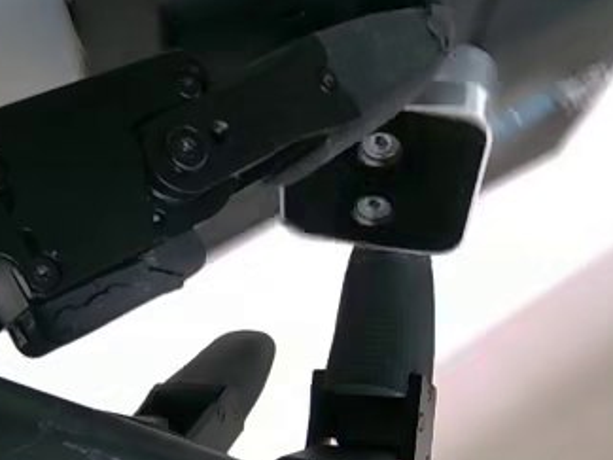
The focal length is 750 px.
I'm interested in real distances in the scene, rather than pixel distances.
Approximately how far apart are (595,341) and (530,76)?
2.905ft

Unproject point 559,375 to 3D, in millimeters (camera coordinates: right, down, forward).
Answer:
(333, 194, 990)

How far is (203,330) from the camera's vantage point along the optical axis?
33.3 centimetres

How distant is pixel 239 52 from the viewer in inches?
4.97

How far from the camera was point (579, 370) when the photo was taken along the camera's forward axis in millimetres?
1002

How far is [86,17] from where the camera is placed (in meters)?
0.145

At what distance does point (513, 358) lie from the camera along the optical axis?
98.3cm

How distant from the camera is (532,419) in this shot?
0.959 meters

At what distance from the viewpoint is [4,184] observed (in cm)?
7.8

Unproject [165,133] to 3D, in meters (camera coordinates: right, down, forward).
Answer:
(-0.017, -0.011, 0.089)

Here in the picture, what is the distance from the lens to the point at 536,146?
282 mm

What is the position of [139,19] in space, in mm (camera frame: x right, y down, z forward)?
(-27, -33, 120)

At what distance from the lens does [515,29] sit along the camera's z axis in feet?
0.643
